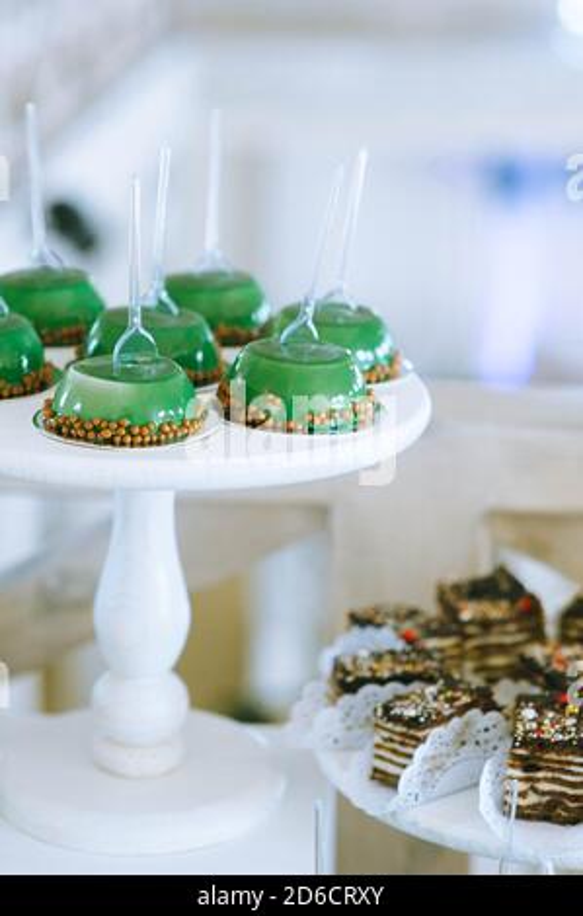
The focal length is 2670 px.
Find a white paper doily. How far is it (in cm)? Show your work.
Location: (429, 764)
Edges: (353, 801), (507, 729)
Apparent size = √((507 - 353)² + (801 - 729)²) = 170 px
True size ≈ 7.7 cm
Depth = focal length × true size / apparent size = 2670 × 7.7 / 170 = 120.9 cm
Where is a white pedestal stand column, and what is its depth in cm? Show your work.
Location: (141, 642)
Edges: (139, 776), (145, 494)
Apparent size = √((145 - 139)² + (776 - 494)²) = 282 px
True size ≈ 13.2 cm
Depth = focal length × true size / apparent size = 2670 × 13.2 / 282 = 125.0 cm
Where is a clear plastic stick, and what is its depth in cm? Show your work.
Location: (135, 328)
Edges: (133, 363), (135, 176)
Apparent size = √((135 - 133)² + (363 - 176)²) = 187 px
True size ≈ 8.1 cm
Depth = focal length × true size / apparent size = 2670 × 8.1 / 187 = 115.7 cm
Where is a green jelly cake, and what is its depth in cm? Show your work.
Location: (123, 404)
Edges: (45, 404), (195, 404)
Apparent size = 195 - 45 = 150 px
True size ≈ 6.4 cm
Depth = focal length × true size / apparent size = 2670 × 6.4 / 150 = 113.9 cm
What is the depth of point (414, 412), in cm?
119.2
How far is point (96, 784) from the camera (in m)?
1.263
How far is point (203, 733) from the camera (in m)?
1.322
